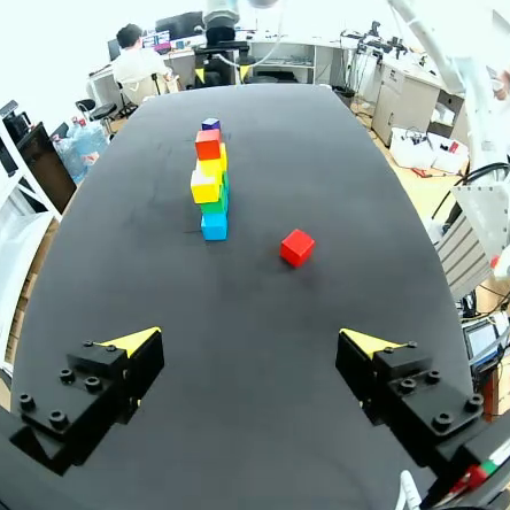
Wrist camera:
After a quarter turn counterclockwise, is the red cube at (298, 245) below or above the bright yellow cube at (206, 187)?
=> above
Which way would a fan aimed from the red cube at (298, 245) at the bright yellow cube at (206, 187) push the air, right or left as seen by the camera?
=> left
